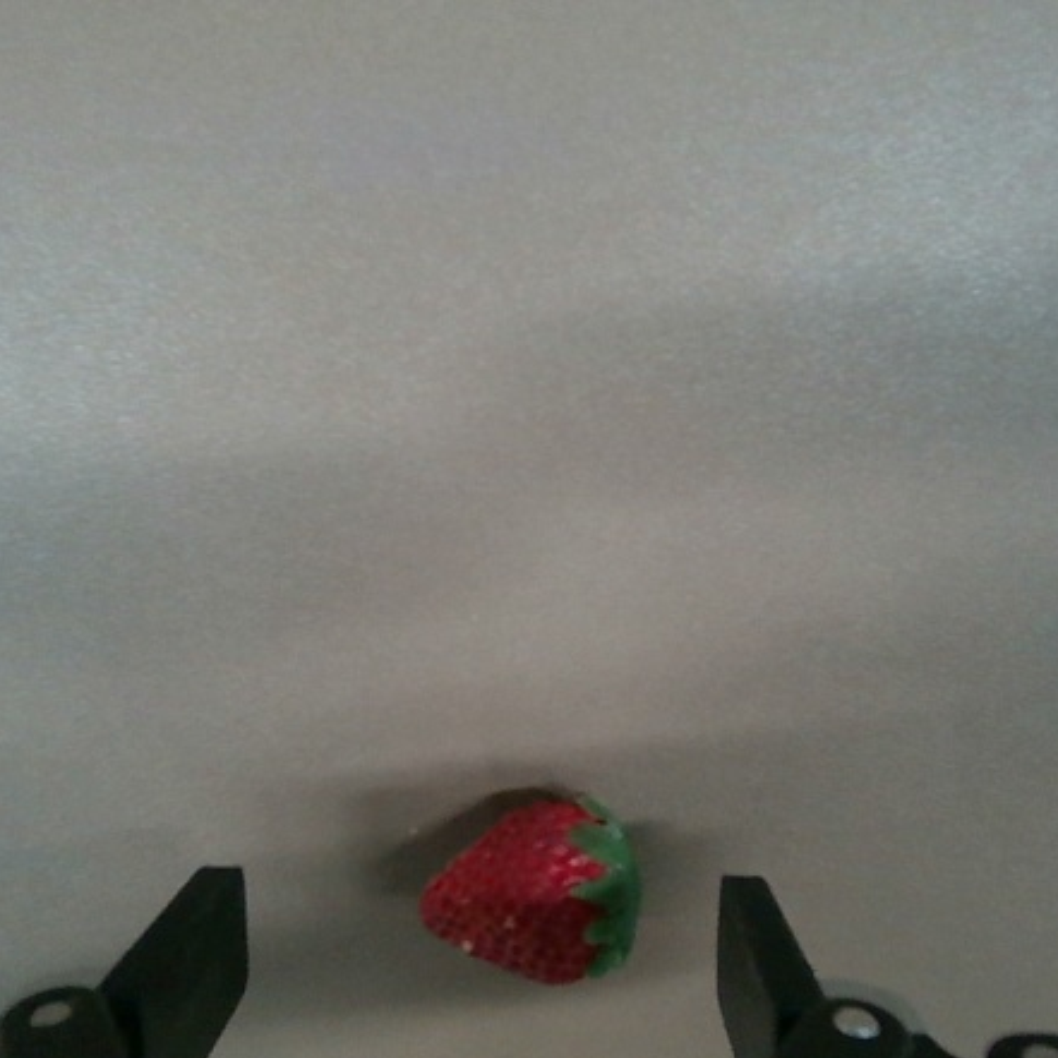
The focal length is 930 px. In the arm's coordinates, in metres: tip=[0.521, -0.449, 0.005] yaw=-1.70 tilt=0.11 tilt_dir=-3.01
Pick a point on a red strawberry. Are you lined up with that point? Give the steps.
Red strawberry: pixel (540, 898)
Spot straight below the gripper: (481, 937)
Gap right in the picture ≈ 0.011 m
Gap up in the picture ≈ 0.016 m
Picture right, in the arm's axes = (cos(yaw), sin(yaw)) = (cos(-1.70), sin(-1.70)) = (-0.129, -0.992)
Picture up, in the arm's axes = (-sin(yaw), cos(yaw)) = (0.992, -0.129)
Move = gap right · picture right + gap up · picture up = 0.011 · (-0.129, -0.992) + 0.016 · (0.992, -0.129) = (0.014, -0.013) m
Target = tip + move = (0.521, -0.449) + (0.014, -0.013) = (0.535, -0.462) m
Length of the move = √(0.014² + (-0.013)²) = 0.019 m
Lined up (within 0.02 m)? 0.019 < 0.02, so yes
